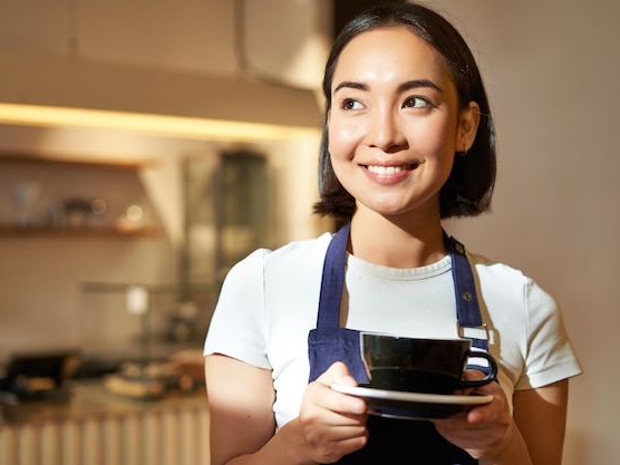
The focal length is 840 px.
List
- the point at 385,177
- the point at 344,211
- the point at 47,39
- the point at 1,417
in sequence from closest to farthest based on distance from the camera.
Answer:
1. the point at 385,177
2. the point at 344,211
3. the point at 1,417
4. the point at 47,39

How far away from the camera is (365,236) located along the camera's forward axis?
120 centimetres

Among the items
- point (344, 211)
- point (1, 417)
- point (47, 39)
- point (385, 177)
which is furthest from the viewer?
point (47, 39)

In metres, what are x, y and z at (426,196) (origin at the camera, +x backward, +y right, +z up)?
(-1.11, 0.15, 0.05)

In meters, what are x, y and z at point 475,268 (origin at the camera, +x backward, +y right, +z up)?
(-1.23, 0.24, -0.05)

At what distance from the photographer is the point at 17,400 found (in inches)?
146

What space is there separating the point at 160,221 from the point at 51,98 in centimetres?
384

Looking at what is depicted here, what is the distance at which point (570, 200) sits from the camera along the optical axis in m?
2.74

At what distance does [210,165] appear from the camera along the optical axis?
20.6 ft

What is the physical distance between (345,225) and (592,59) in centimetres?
168

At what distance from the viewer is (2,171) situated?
18.7 feet

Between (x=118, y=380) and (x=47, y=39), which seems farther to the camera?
(x=47, y=39)

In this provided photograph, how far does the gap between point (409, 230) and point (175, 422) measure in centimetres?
256

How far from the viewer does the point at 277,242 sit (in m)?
6.37

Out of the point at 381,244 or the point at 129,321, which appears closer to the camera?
the point at 381,244

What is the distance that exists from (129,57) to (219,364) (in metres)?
4.98

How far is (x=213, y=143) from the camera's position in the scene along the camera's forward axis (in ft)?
20.7

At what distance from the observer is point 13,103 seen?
2577 mm

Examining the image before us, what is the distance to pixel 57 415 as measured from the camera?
10.9ft

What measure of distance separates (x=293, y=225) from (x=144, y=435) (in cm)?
315

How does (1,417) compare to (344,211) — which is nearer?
(344,211)

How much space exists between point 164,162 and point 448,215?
17.6ft

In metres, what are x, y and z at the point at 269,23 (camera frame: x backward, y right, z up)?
(-3.48, -0.17, 0.86)
